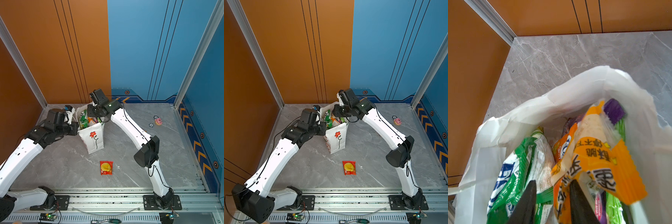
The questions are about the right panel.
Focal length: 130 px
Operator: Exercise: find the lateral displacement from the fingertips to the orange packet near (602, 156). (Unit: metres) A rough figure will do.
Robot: Right by 0.04 m
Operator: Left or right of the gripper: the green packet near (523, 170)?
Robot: Left
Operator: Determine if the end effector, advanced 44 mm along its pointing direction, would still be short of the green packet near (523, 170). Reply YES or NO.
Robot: NO
